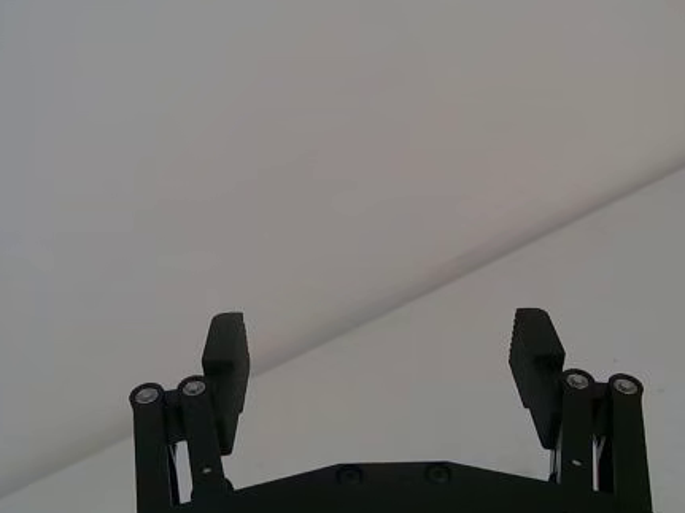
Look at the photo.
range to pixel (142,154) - 376 mm
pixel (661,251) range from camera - 453 mm
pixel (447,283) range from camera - 516 mm
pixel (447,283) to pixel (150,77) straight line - 281 mm
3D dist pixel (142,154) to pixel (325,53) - 131 mm
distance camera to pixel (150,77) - 360 mm
